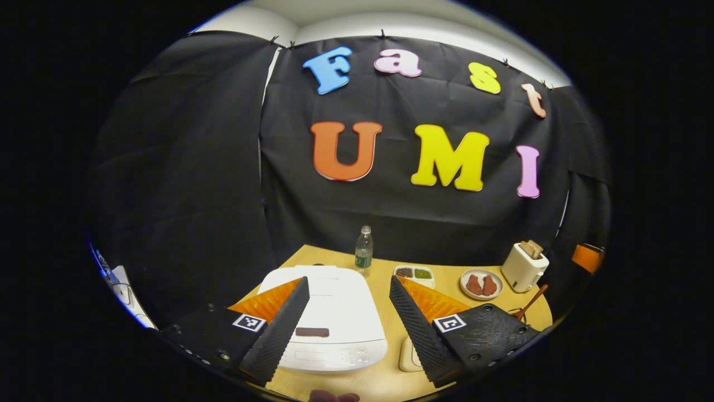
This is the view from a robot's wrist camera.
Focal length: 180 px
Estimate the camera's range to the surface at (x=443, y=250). 75 cm
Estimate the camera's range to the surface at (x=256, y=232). 78 cm
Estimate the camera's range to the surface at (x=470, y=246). 72 cm
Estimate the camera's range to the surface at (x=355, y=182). 75 cm
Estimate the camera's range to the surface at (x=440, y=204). 70 cm
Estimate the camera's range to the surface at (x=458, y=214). 69 cm
